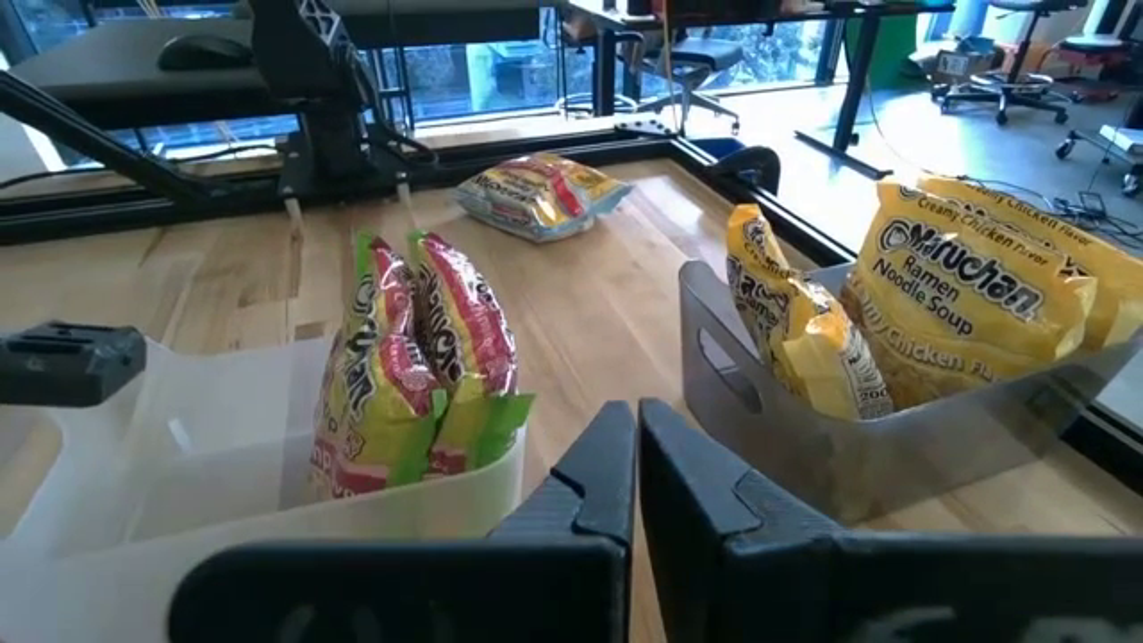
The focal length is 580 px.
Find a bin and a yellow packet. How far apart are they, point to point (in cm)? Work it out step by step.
Bin: pixel (172, 483), depth ≈ 29.7 cm
Yellow packet: pixel (967, 304), depth ≈ 27.3 cm
Offset across the image ≈ 40.5 cm
Depth offset = 29.7 - 27.3 = 2.4 cm
Distance = sqrt(offset across the image^2 + depth offset^2) = sqrt(40.5^2 + 2.4^2) = 40.6 cm
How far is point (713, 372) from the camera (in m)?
0.297
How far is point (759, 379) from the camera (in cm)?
25.4
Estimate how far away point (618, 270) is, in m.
0.475
